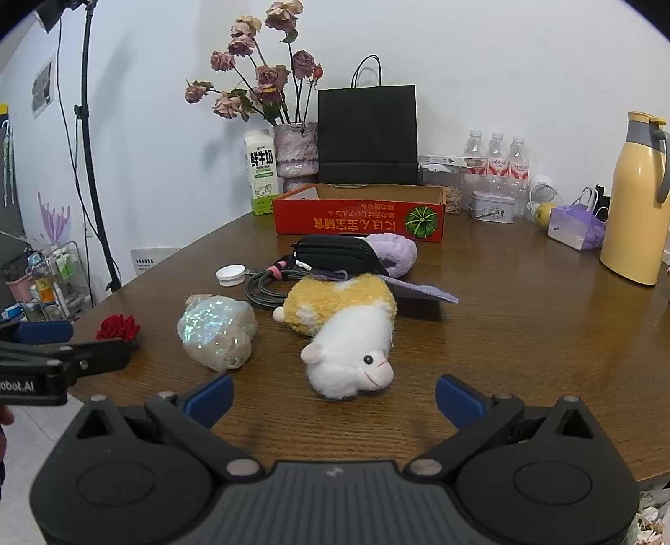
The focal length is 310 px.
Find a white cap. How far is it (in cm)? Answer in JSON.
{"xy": [230, 275], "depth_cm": 39.6}
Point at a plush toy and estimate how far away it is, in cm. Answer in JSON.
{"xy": [344, 330], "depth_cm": 22.0}
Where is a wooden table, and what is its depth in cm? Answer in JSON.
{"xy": [523, 318], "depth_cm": 29.8}
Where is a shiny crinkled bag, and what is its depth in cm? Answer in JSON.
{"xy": [218, 330], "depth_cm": 22.9}
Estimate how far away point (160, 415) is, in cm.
7.1
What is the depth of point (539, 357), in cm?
24.0
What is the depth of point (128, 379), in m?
0.240
